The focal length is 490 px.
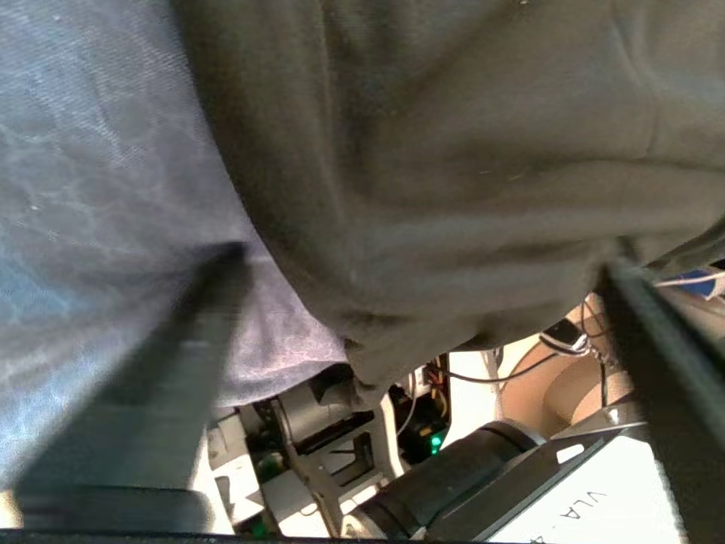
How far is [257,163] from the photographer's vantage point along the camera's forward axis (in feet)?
0.29

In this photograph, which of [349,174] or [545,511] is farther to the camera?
[545,511]

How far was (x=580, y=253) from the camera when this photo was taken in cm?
15.4

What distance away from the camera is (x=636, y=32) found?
0.439 feet

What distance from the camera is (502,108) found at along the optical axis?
11.5 centimetres

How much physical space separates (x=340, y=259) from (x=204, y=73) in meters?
0.04

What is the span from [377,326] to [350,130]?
4.9cm

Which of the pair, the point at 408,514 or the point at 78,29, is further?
the point at 408,514

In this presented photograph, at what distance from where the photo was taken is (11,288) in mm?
83

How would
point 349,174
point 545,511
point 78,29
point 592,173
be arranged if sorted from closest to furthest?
1. point 78,29
2. point 349,174
3. point 592,173
4. point 545,511

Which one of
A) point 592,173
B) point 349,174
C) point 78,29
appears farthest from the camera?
point 592,173

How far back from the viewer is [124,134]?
8.1cm

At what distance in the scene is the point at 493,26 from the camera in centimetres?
10.5

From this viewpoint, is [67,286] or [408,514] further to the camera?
[408,514]

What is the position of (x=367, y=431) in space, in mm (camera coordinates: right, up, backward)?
(7, -197, -608)

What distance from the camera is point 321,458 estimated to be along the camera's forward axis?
1.933ft

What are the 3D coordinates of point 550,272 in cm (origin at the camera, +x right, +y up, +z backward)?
(5.8, 0.0, -14.8)

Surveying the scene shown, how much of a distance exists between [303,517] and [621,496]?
545 millimetres

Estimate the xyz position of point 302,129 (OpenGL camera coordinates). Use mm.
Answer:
(-11, 26, -89)

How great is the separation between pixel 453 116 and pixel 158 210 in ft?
0.21

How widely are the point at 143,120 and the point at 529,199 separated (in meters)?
0.10

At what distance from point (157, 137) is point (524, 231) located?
0.10 m

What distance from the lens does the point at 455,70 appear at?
0.10m
